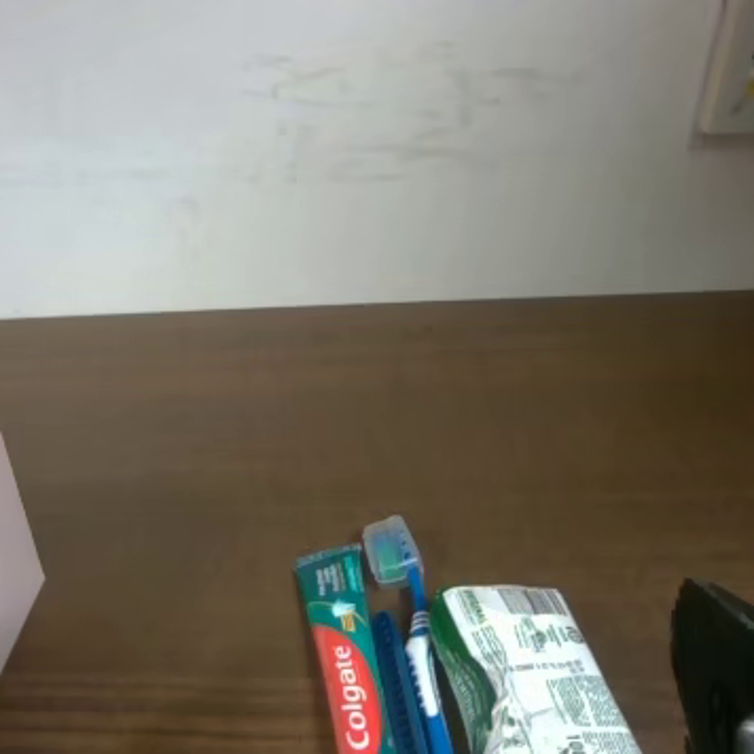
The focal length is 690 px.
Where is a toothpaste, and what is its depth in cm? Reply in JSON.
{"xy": [331, 568], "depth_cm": 32.6}
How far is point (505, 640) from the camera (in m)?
0.262
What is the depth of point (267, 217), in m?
0.591
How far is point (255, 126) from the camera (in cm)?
55.5
